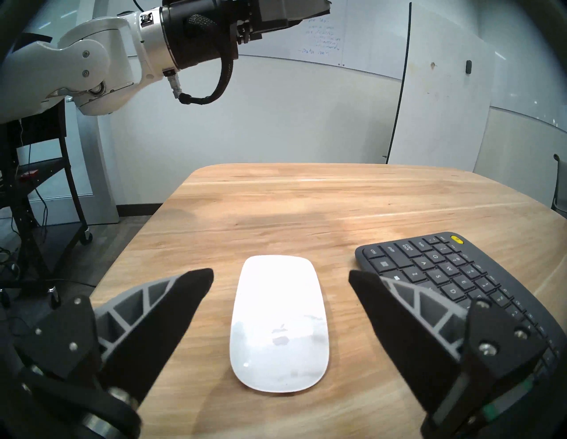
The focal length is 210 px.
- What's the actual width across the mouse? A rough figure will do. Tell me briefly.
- About 2 in, judging by the image.
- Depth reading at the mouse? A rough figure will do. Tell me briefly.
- About 5 in from the camera.
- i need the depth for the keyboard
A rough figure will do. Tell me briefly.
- I'd estimate 6 in.
